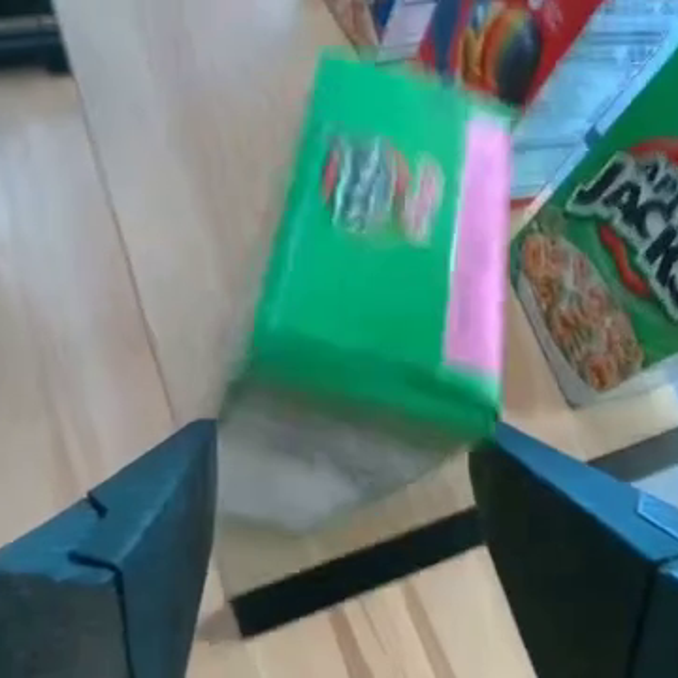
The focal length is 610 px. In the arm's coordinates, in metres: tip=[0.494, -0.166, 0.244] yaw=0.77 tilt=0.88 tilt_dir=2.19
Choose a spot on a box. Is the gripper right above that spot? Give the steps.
Box: pixel (377, 245)
Spot straight below the gripper: (356, 441)
Error right in the image: about -0.001 m
Error up in the image: about 0.026 m
Image right, in the arm's axes = (cos(yaw), sin(yaw)) = (cos(0.77), sin(0.77)) = (0.718, 0.696)
Image up, in the arm's axes = (-sin(yaw), cos(yaw)) = (-0.696, 0.718)
Move = error right * image right + error up * image up = -0.001 * (0.718, 0.696) + 0.026 * (-0.696, 0.718) = (-0.019, 0.018) m
New position = tip + move = (0.494, -0.166) + (-0.019, 0.018) = (0.475, -0.148) m
Distance to move = sqrt((-0.019)^2 + 0.018^2) = 0.026 m
Lined up (within 0.02 m)? 0.026 >= 0.02, so no
